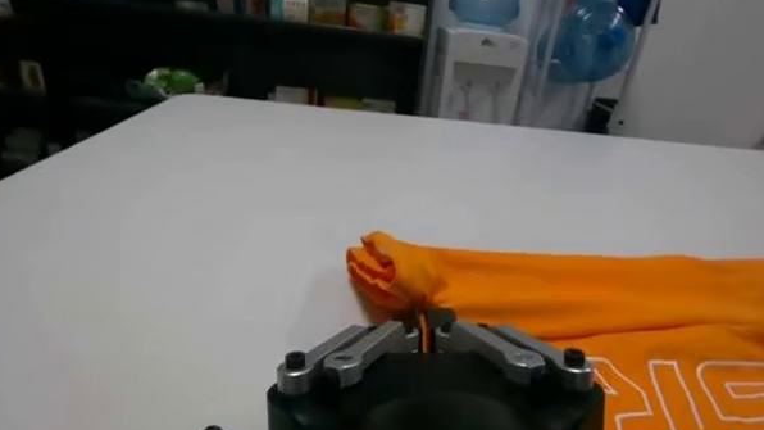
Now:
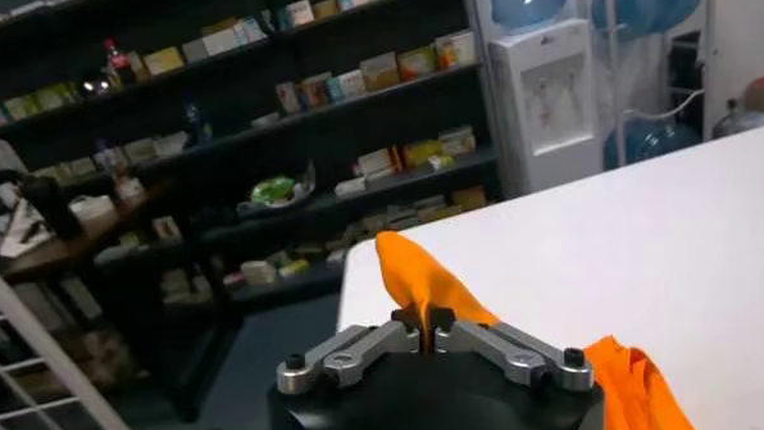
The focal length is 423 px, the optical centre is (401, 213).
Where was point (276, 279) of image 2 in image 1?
hidden
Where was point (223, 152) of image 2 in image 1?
[133, 21]
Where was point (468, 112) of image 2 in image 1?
[398, 89]
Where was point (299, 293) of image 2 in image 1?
hidden
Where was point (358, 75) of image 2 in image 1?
[304, 2]
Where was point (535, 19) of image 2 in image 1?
[485, 20]
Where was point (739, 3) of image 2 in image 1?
[655, 92]
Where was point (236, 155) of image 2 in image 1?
[147, 31]
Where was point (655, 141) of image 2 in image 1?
hidden
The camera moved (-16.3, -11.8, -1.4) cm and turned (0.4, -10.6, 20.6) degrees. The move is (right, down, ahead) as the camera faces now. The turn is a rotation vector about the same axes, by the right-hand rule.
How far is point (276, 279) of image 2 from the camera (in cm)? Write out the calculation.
In image 1: hidden, so can't triangulate
Depth ≈ 205.3 cm
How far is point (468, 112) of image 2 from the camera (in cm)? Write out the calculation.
In image 1: (398, 89)
Lens distortion: small
Without the rotation = (398, 89) rotated by (-0.4, 10.6, -20.6) degrees = (432, 86)
Parallax in x = 432 - 468 = -36 px
Pixels from centre = 432 - 401 = 31 px
Depth = (focal length · move right - pixels from centre · move ahead) / parallax = (423 · (-16.3) - 31 · (-1.4)) / (-36) = (-6894.9 - (-43.4)) / (-36) = -6851.5 / (-36) = 190.3 cm
